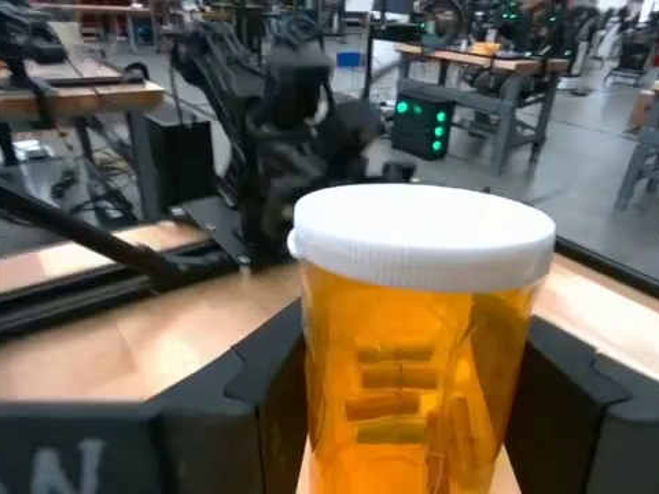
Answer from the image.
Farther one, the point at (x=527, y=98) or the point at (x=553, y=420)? point at (x=527, y=98)
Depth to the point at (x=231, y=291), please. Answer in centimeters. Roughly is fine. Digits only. 57
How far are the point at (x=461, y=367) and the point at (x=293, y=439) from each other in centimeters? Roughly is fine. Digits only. 4
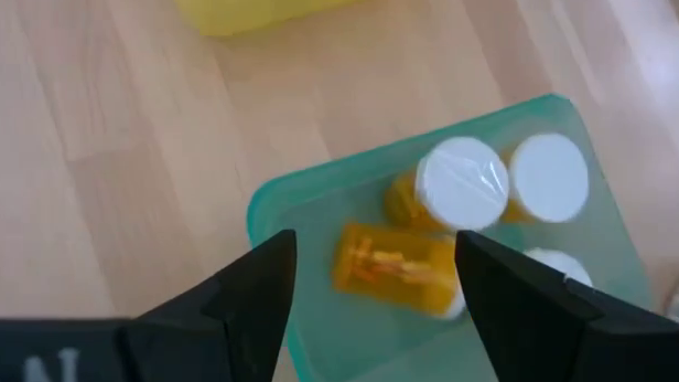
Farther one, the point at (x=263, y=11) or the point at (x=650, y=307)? point at (x=650, y=307)
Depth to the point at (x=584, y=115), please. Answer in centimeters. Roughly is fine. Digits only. 28
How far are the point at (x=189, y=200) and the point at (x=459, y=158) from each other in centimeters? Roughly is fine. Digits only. 15
